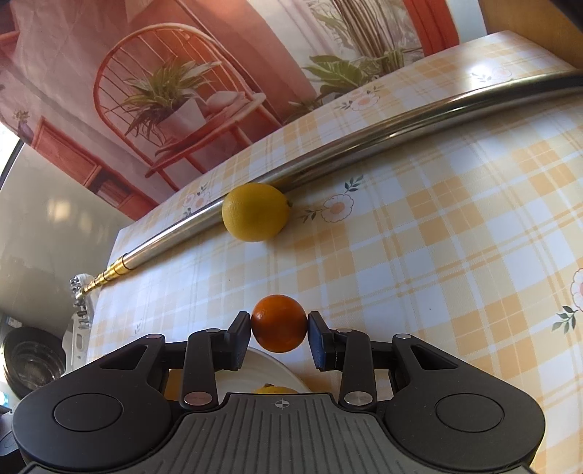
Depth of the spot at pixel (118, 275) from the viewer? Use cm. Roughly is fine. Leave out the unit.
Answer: 43
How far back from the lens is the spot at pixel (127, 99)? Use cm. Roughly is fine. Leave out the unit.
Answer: 54
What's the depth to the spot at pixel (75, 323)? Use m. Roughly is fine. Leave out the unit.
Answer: 0.99
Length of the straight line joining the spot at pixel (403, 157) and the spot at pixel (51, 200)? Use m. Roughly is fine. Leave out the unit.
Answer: 1.34
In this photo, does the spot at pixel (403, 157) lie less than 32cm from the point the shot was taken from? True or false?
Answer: True
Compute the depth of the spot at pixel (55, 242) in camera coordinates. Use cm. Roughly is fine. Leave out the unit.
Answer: 98
